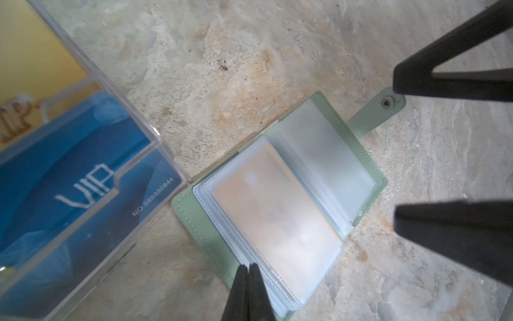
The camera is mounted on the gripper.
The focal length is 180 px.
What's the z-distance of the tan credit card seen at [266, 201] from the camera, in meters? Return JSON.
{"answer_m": 0.122}
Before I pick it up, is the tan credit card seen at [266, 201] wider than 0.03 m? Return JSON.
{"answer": true}
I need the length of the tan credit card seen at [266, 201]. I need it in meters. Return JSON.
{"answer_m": 0.090}
